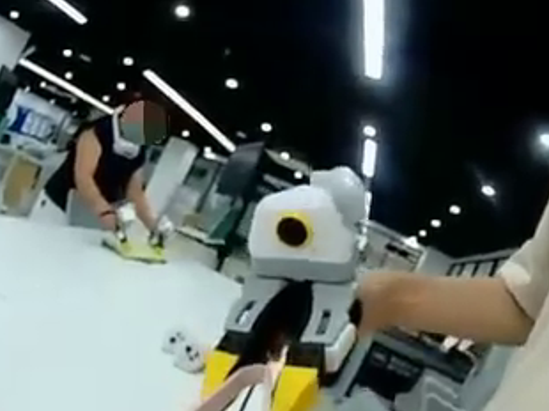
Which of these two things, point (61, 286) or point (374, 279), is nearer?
point (374, 279)

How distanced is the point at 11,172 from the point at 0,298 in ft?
10.377

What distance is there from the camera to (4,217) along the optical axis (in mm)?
1115

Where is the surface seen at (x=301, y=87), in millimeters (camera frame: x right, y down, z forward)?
(327, -1415, 4328)

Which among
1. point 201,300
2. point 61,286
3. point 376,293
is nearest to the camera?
point 376,293

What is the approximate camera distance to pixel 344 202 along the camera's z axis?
10.51 inches

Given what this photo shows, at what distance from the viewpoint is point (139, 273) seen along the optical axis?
4.146 feet

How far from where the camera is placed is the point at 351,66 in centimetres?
354.1

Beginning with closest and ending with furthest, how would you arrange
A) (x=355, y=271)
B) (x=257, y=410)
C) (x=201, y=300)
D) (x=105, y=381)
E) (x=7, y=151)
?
(x=355, y=271)
(x=105, y=381)
(x=257, y=410)
(x=201, y=300)
(x=7, y=151)

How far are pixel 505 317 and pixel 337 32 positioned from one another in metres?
3.355

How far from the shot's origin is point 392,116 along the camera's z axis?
12.759ft

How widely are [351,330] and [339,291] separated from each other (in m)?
0.034

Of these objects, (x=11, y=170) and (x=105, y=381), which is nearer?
(x=105, y=381)

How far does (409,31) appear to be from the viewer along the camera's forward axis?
256.2 cm

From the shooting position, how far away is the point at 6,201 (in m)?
2.924

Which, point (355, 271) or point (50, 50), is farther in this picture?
point (50, 50)

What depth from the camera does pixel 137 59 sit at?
193.99 inches

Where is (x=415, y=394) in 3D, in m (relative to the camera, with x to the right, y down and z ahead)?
(1.039, 1.305, 2.316)

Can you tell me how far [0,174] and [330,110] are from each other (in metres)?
3.628

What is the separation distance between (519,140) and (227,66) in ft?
11.134

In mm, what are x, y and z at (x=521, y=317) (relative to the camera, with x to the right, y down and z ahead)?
(267, 105, 326)

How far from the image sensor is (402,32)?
2.624 m

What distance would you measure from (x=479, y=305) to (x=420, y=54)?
294.1 centimetres
